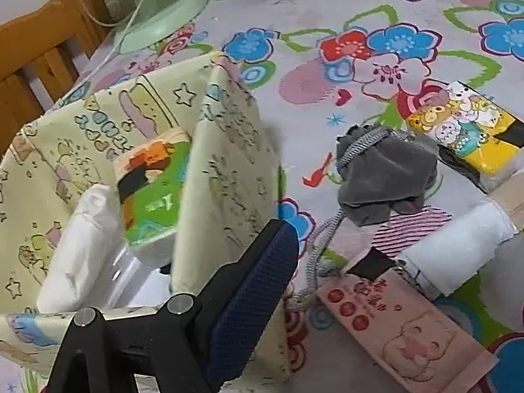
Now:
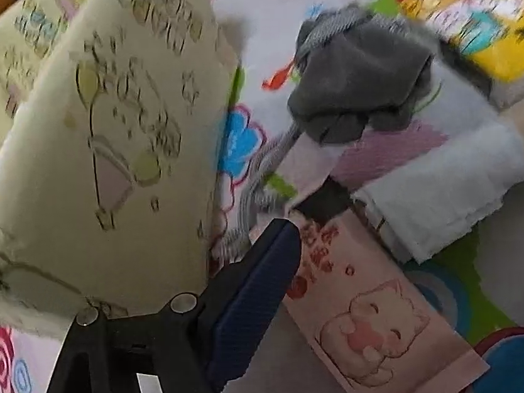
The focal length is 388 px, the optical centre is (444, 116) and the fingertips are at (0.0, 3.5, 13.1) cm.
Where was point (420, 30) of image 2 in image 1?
[425, 139]
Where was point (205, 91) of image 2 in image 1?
[268, 189]
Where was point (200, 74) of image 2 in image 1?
[264, 177]
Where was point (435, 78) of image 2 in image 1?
[438, 174]
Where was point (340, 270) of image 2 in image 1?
[391, 308]
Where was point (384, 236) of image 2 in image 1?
[420, 282]
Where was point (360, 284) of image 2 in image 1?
[407, 315]
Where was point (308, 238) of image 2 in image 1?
[364, 290]
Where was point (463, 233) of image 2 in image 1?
[470, 276]
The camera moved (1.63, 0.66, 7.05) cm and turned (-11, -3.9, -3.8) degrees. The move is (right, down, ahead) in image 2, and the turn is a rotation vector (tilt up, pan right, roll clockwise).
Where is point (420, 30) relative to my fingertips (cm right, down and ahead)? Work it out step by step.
Same point in image 1: (425, 139)
Lens distortion: small
Corrected for the turn = (425, 139) rotated by (11, 3.9, 3.8) degrees = (452, 64)
Shift in y = 64 - 30 = 34 px
Pixels from centre = 64 - 116 = -52 px
Depth = (focal length * move down - pixels from centre * move ahead) / shift = (388 * 0.66 - (-52) * 7.05) / 34 = (256.08 - (-366.6)) / 34 = 622.68 / 34 = 18.3 cm
Right of the camera = (x - centre x) * depth / focal length = (420 - 444) * 18.3 / 388 = -1.1 cm
Down from the camera = (y - centre y) * depth / focal length = (30 - 116) * 18.3 / 388 = -4.1 cm
Offset = (right, down, depth) - fingertips = (-1.1, -4.1, 18.3) - (0.0, 3.5, 13.1) = (-1.1, -7.6, 5.2) cm
Would closing now pinch that exact spot? no
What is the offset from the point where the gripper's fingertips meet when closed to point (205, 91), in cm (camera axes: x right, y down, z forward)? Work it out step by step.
Same point in image 1: (268, 189)
Lens distortion: too large to triangulate
Estimated depth: about 14.9 cm
Right of the camera: about -10.7 cm
Down from the camera: about -1.1 cm
Offset = (right, down, depth) - fingertips = (-10.7, -1.1, 14.9) - (0.0, 3.5, 13.1) = (-10.7, -4.6, 1.8) cm
Would closing now pinch that exact spot? no
